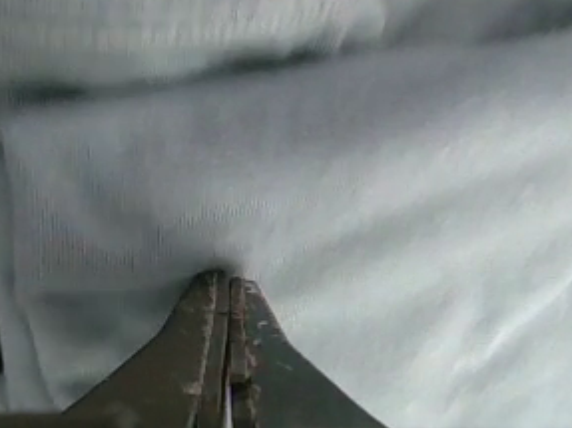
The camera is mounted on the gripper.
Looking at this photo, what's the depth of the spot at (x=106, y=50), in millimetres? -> around 128 millimetres
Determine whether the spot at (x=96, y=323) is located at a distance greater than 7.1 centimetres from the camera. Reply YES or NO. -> YES
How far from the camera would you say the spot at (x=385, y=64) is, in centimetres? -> around 15.9 centimetres
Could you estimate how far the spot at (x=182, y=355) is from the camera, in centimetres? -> around 10.3 centimetres
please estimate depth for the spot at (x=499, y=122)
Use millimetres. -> around 168 millimetres
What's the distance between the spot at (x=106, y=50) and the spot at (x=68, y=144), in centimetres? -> around 1.7 centimetres
